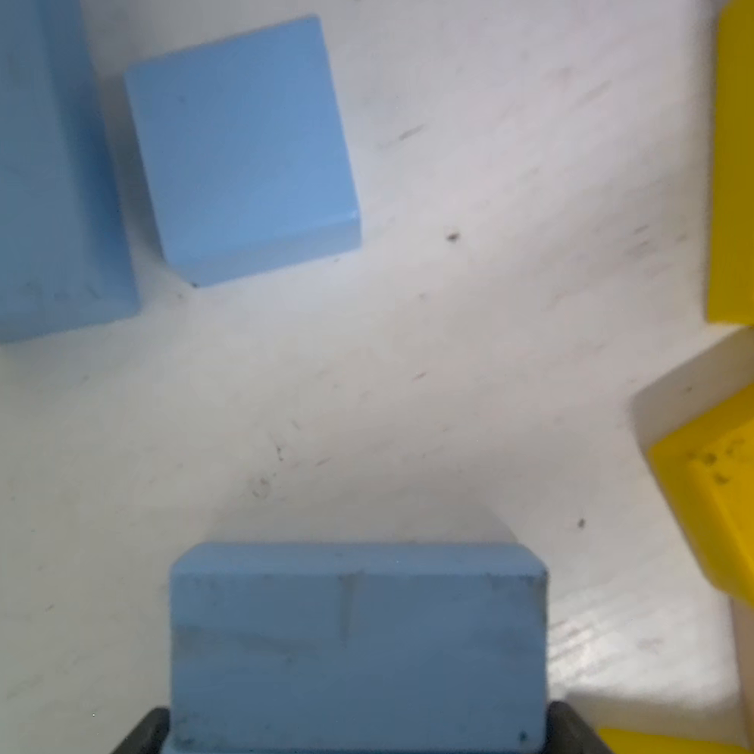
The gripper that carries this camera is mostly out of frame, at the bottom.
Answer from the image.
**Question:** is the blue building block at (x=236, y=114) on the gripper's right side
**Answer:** no

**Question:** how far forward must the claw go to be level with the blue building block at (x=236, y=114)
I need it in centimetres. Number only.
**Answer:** 2.6

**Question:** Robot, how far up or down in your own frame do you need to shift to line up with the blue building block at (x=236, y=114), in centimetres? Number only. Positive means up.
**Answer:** +9.5

